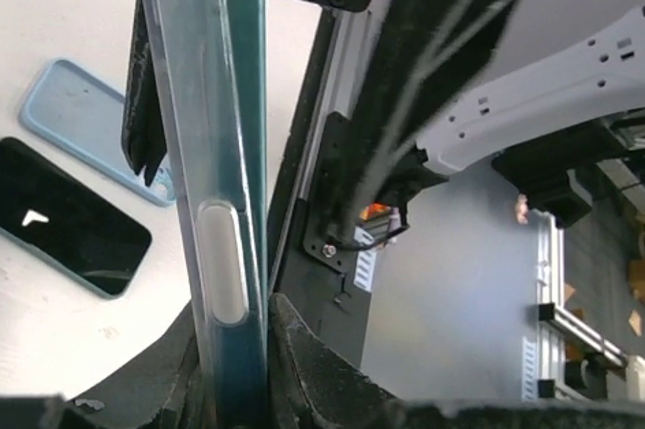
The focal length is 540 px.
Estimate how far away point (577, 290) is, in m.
2.544
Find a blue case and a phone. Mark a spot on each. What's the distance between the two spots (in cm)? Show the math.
Blue case: at (71, 109), depth ≈ 44.8 cm
Phone: at (17, 191), depth ≈ 40.6 cm
Offset across the image ≈ 7.8 cm
Depth offset = 44.8 - 40.6 = 4.2 cm
Distance = sqrt(offset across the image^2 + depth offset^2) = sqrt(7.8^2 + 4.2^2) = 8.9 cm
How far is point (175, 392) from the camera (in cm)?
7.9
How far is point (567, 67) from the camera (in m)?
0.410
